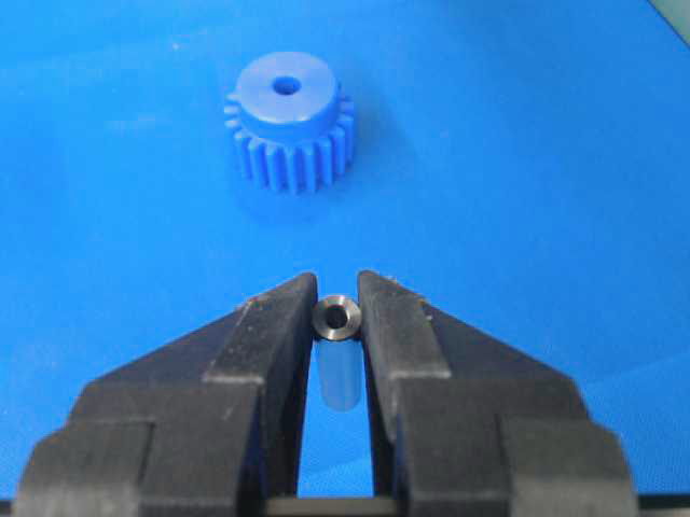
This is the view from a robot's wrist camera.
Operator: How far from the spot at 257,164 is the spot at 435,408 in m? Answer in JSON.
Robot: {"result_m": 0.268}
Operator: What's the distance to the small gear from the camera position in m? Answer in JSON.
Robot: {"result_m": 0.312}
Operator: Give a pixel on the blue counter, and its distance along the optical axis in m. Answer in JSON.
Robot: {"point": [518, 162], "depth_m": 0.358}
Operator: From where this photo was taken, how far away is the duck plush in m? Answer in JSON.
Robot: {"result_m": null}
